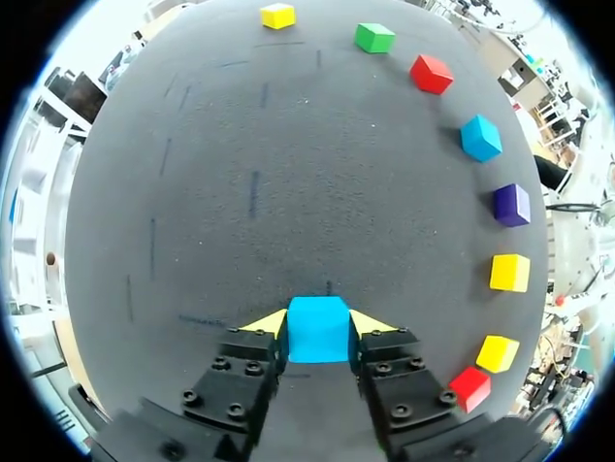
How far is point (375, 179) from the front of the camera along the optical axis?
0.132 m

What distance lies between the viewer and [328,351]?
0.294ft

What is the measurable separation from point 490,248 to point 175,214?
261mm

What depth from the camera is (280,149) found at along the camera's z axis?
134mm

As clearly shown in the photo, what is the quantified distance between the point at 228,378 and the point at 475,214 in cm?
20.0

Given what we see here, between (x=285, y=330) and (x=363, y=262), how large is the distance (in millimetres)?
64

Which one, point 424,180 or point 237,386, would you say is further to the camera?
point 424,180

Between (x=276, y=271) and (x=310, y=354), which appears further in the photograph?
(x=276, y=271)

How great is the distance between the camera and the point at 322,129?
13.7 centimetres

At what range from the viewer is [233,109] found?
139 millimetres

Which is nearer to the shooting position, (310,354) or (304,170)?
(310,354)

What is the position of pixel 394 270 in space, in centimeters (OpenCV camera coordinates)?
(5.7, 2.6, 12.5)

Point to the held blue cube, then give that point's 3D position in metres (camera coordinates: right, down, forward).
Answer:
(318,333), at (0.005, 0.051, 0.092)

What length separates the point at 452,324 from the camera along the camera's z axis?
11.9cm

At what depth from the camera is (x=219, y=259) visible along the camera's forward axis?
0.124 metres

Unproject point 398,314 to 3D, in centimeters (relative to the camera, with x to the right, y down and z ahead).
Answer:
(6.1, 5.7, 12.1)

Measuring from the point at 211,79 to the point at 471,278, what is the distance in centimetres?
29.9

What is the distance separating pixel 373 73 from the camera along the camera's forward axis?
14.8 centimetres
